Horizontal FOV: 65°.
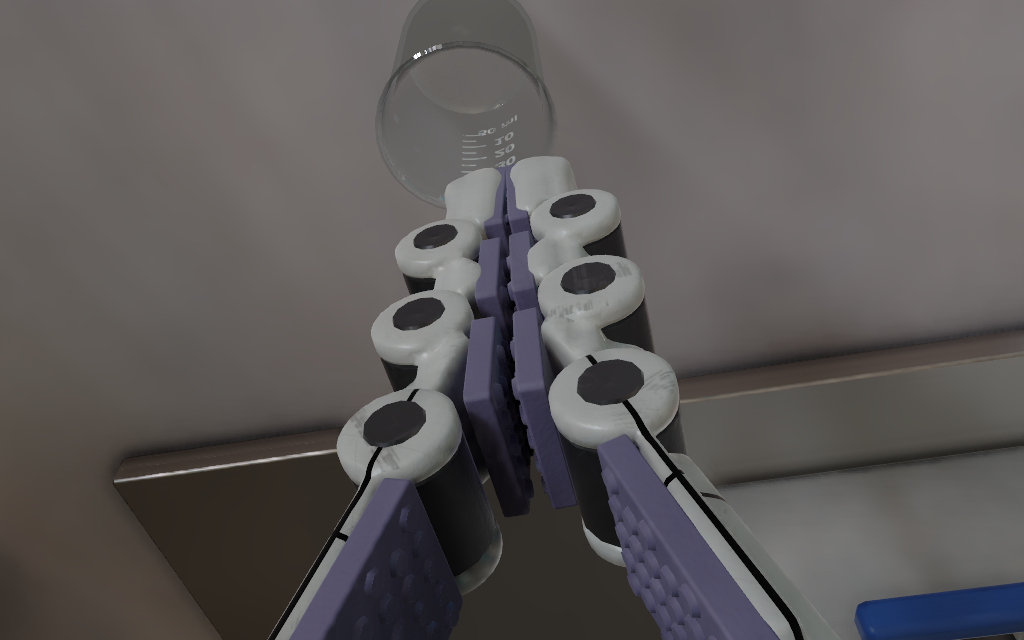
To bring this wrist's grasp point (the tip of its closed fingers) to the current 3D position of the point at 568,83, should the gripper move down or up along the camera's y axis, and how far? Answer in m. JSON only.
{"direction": "up", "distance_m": 0.062}

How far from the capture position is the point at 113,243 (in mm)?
283

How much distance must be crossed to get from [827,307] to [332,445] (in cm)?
20.5

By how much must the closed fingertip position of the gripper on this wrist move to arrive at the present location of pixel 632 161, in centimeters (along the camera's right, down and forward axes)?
(3.9, -4.1, 12.1)

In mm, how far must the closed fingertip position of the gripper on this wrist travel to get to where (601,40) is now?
123

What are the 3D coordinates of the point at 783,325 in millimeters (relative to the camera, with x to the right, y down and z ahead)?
(107, 2, 315)

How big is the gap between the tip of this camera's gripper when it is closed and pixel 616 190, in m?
0.136

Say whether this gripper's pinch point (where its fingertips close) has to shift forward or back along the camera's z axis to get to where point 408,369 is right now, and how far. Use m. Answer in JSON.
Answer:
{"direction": "back", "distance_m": 0.037}

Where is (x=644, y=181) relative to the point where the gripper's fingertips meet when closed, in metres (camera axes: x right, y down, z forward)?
(0.044, -0.035, 0.125)

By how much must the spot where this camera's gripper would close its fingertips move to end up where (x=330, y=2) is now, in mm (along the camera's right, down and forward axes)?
(-55, -81, 86)

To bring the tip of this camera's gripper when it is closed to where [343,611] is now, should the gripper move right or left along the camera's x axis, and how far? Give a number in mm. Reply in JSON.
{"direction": "left", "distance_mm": 17}

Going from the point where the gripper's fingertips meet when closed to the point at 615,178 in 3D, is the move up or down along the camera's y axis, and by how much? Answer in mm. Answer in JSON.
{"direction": "up", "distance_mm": 36}

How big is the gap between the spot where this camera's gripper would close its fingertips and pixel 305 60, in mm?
134

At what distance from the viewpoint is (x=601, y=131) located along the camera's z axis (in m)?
0.263

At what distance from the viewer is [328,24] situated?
239 millimetres

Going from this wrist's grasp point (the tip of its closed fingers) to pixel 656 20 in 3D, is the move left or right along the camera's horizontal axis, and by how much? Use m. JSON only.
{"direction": "right", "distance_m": 0.042}

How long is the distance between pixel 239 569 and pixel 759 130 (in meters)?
0.297

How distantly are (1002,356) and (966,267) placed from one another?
4.0cm

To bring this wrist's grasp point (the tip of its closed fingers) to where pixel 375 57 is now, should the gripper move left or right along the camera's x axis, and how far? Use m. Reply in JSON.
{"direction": "left", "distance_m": 0.043}

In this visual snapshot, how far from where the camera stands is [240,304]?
301mm
